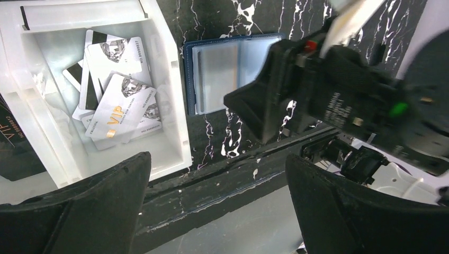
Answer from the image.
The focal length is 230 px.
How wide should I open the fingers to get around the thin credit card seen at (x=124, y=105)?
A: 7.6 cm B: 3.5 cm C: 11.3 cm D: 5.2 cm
D
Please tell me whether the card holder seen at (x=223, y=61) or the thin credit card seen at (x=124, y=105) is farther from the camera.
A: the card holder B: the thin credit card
A
